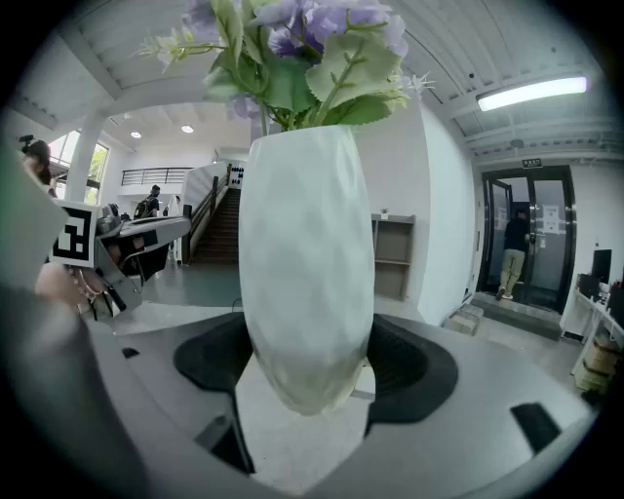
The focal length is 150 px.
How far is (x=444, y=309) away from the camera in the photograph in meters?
1.123

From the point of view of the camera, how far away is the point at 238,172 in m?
6.594

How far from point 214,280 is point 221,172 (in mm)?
4957

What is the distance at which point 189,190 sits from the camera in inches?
107.99

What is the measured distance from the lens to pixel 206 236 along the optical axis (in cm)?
356.5

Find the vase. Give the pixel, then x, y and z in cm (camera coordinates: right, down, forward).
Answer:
[306,273], at (-0.2, 1.0, 5.4)

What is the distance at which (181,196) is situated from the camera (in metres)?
2.497

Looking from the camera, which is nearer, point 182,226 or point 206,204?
point 182,226

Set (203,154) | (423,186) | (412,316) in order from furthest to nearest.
(203,154), (423,186), (412,316)

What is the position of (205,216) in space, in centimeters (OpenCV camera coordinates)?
(-326.0, -87.8, 387.9)

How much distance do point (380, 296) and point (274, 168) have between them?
119.5 centimetres

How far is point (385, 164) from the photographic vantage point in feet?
3.923

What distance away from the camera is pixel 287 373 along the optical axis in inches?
2.44

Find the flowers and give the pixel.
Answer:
(292, 38)

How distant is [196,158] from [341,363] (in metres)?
6.064

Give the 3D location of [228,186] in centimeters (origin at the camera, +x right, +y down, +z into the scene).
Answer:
(-410.0, -289.9, 639.1)

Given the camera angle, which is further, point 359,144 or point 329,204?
point 359,144

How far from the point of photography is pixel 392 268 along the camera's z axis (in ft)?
3.420

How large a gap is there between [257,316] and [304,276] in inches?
1.25
